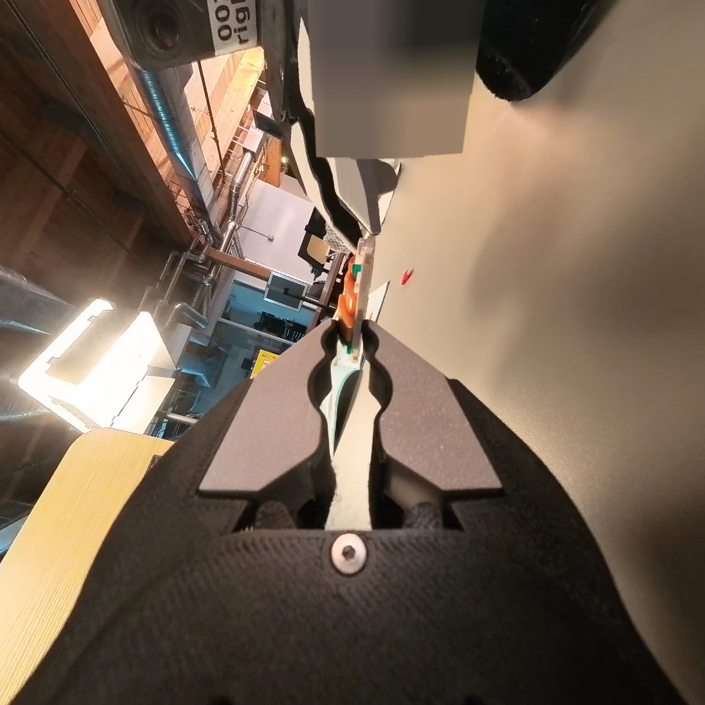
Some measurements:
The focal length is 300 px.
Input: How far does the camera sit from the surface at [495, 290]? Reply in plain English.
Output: The camera is 16.9 cm from the surface at [495, 290].
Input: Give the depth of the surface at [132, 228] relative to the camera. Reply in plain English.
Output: 383.2 cm from the camera.
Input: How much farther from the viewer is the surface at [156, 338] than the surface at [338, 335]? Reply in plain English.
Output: 55.3 cm more distance.
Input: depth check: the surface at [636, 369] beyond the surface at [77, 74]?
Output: nope
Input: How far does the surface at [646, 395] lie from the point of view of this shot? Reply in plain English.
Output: The depth is 8.5 cm.
